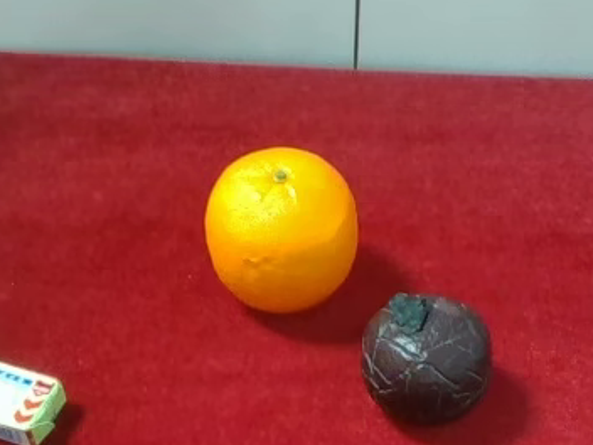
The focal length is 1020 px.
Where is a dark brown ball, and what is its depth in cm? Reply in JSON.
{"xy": [427, 363], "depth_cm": 43.5}
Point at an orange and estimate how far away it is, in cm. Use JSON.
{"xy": [282, 219], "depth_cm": 46.2}
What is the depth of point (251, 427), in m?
0.466
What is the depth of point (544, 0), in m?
0.644
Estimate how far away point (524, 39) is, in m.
0.663
